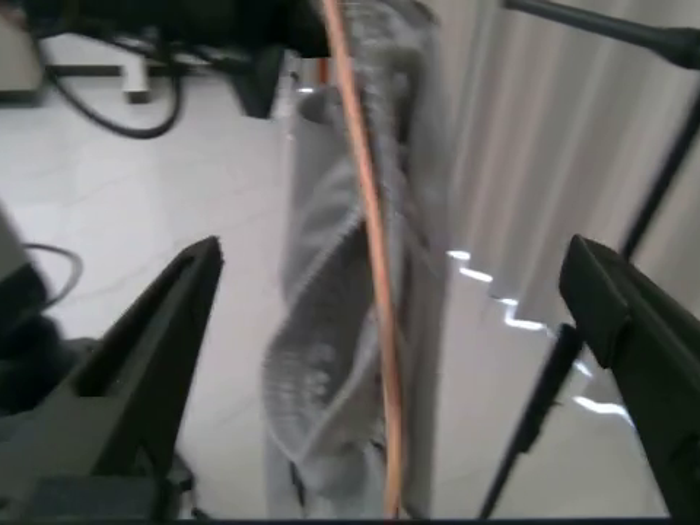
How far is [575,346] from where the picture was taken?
65.7 centimetres

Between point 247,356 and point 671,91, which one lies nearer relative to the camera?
point 671,91

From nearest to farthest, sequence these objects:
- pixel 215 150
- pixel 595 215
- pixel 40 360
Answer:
pixel 40 360, pixel 595 215, pixel 215 150

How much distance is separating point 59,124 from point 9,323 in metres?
3.180

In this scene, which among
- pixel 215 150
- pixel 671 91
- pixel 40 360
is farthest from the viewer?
pixel 215 150

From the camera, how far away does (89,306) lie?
172.9 centimetres

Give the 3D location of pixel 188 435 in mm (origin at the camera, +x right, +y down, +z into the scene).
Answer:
(-469, 504, 1368)

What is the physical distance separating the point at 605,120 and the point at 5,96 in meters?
3.736

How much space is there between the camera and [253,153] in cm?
292.1

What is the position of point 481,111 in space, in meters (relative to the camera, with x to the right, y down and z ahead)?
(0.484, -0.553, 1.714)

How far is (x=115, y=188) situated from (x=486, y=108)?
188.5cm

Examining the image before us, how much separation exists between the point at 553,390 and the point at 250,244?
1673 mm

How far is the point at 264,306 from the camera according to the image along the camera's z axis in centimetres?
185.2

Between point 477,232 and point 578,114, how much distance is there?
24.79 inches

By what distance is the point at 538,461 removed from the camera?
1247 millimetres

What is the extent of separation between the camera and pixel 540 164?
1.510 meters

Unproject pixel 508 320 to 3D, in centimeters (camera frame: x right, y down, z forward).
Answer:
(57.5, 21.0, 169.9)

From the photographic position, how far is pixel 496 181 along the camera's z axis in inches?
68.13

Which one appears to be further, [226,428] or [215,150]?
[215,150]

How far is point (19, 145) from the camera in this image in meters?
2.767

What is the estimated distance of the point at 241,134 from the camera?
3.135 m

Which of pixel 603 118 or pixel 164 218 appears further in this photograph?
pixel 164 218

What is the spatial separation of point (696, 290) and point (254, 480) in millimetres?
1244
